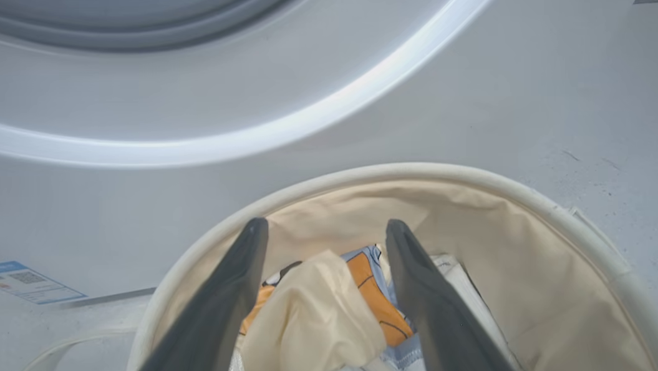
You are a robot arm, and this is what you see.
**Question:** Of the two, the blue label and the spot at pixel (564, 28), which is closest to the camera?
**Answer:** the spot at pixel (564, 28)

